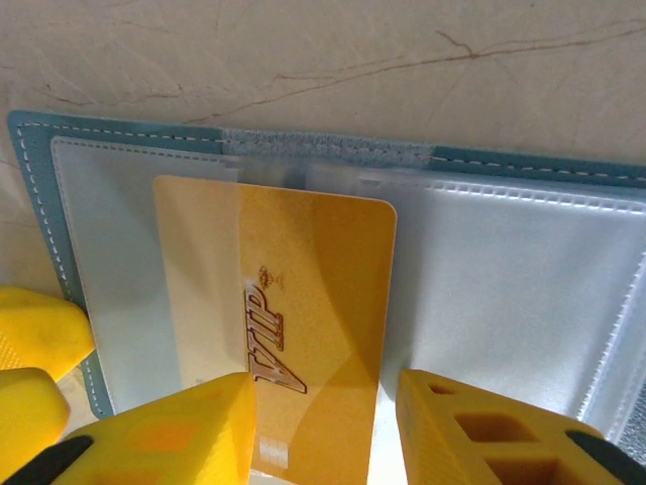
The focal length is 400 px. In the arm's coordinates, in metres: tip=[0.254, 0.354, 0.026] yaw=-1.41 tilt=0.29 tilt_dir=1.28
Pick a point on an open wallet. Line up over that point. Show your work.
Open wallet: pixel (505, 273)
Where the gripper would land: (327, 386)
Error right in the picture ≈ 0.036 m
Error up in the picture ≈ 0.033 m
Picture right, in the arm's axes = (cos(yaw), sin(yaw)) = (cos(-1.41), sin(-1.41)) = (0.160, -0.987)
Picture up, in the arm's axes = (-sin(yaw), cos(yaw)) = (0.987, 0.160)
Move = error right × picture right + error up × picture up = 0.036 × (0.160, -0.987) + 0.033 × (0.987, 0.160) = (0.038, -0.030) m
New position = tip + move = (0.254, 0.354) + (0.038, -0.030) = (0.292, 0.324) m
Distance to move = √(0.038² + (-0.030)²) = 0.048 m
Lined up already (within 0.02 m)? 0.048 ≥ 0.02, so no
